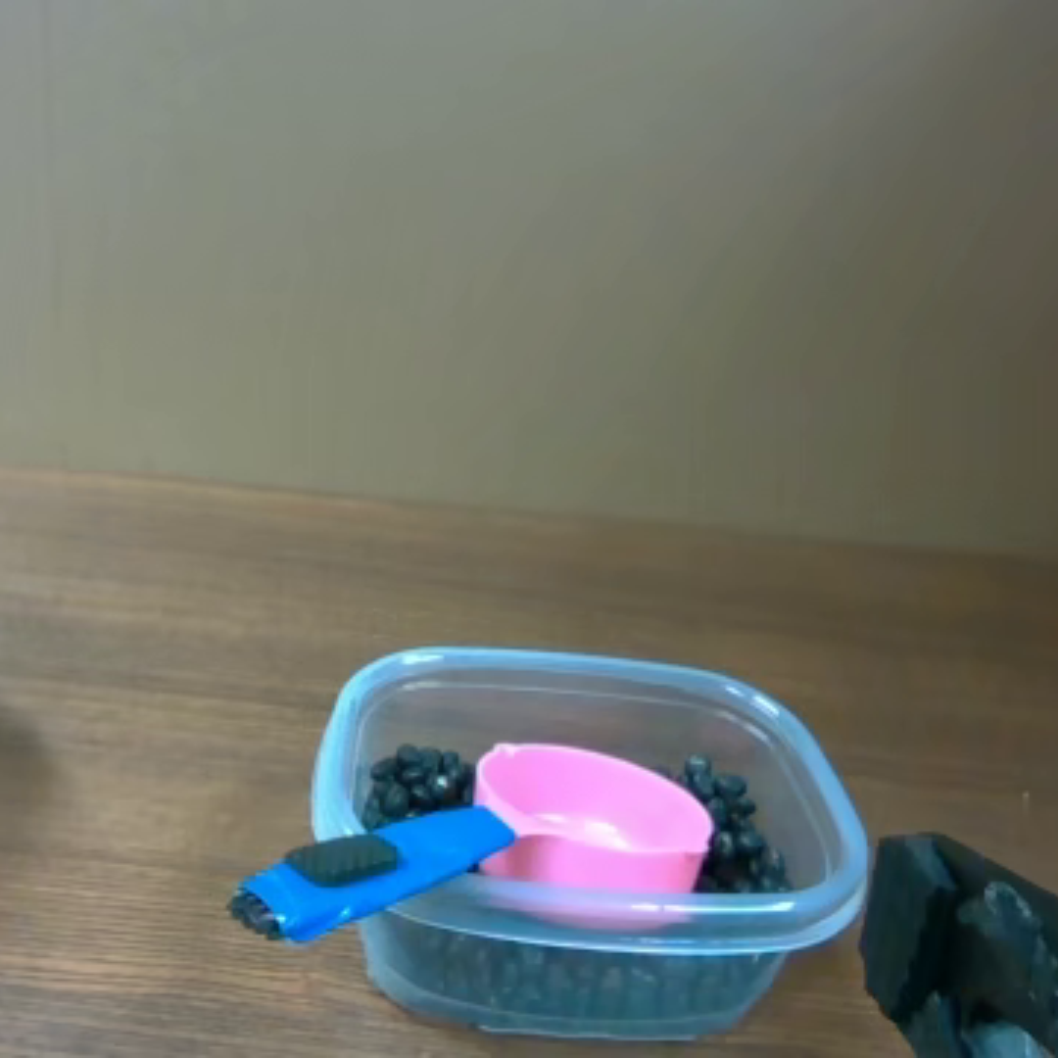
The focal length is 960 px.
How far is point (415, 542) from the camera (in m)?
0.584
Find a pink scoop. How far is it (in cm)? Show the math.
Pixel: (556, 803)
Endpoints: (484, 806), (709, 834)
Size in the image = √((709 - 484)² + (834 - 806)²) = 227 px
Actual size ≈ 7.2 cm
Distance = focal length · actual size / size in the image = 960 · 7.2 / 227 = 30.4 cm
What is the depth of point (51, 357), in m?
0.602
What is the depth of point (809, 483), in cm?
63.8
